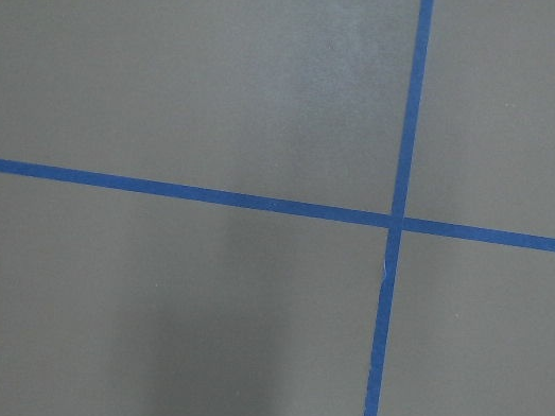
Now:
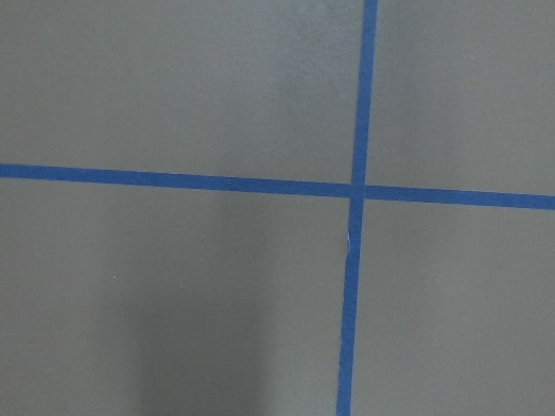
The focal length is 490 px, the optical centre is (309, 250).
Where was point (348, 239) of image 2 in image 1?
[384, 267]
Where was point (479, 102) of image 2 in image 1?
[517, 147]
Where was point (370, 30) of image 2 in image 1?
[419, 72]
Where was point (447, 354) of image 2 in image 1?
[472, 388]
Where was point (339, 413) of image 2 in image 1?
out of view
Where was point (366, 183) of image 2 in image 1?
[405, 215]
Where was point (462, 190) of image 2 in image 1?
[496, 229]
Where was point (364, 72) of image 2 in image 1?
[410, 111]
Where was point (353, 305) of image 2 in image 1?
[384, 331]
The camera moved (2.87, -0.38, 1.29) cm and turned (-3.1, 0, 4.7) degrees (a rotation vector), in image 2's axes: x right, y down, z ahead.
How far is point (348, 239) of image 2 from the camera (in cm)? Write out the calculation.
In image 1: (384, 267)
Lens distortion: small
Corrected for the turn = (384, 267) rotated by (3.1, 0, -4.7) degrees = (384, 234)
Shift in x = 384 - 348 = 36 px
Pixels from centre = 384 - 309 = 75 px
Depth = (focal length * move right - pixels from centre * move ahead) / shift = (490 * 2.87 - 75 * 1.29) / 36 = (1406.3 - 96.75) / 36 = 1309.55 / 36 = 36.4 cm
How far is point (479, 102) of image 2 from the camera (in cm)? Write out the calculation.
In image 1: (517, 147)
Lens distortion: small
Corrected for the turn = (517, 147) rotated by (3.1, 0, -4.7) degrees = (510, 102)
Shift in x = 510 - 479 = 31 px
Pixels from centre = 510 - 309 = 201 px
Depth = (focal length * move right - pixels from centre * move ahead) / shift = (490 * 2.87 - 201 * 1.29) / 31 = (1406.3 - 259.29) / 31 = 1147.01 / 31 = 37.0 cm
